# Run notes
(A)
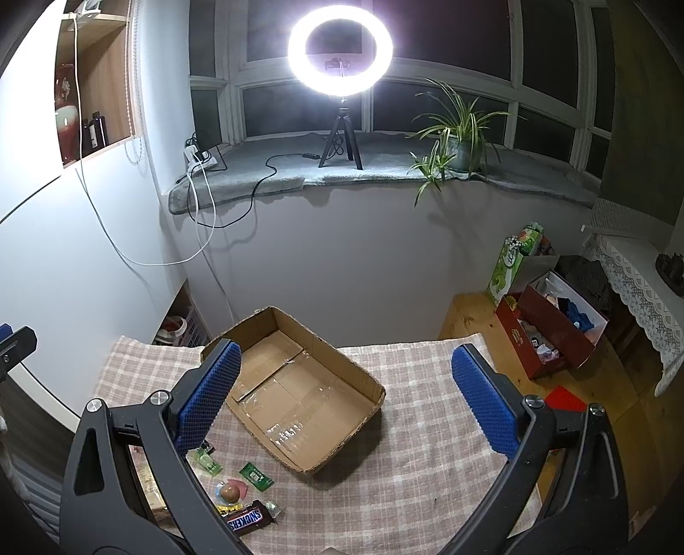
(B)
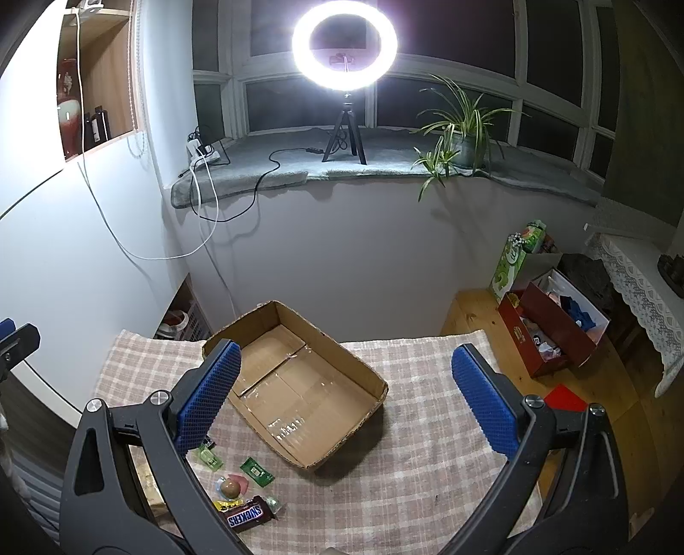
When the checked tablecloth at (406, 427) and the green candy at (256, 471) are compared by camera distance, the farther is the checked tablecloth.
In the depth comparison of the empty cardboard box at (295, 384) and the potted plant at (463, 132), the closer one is the empty cardboard box.
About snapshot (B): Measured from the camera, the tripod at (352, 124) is sixty-three centimetres away.
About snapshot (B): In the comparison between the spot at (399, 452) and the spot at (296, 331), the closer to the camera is the spot at (399, 452).
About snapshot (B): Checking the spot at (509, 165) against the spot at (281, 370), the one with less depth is the spot at (281, 370).
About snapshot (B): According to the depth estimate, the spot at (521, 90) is ninety-nine centimetres from the camera.
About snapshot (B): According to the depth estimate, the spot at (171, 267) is seventy-two centimetres from the camera.
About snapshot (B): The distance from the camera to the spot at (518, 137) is one hundred fourteen centimetres.
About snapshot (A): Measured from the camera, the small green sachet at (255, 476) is twenty-seven centimetres away.
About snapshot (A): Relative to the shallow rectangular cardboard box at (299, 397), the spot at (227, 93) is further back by sixty-six centimetres.
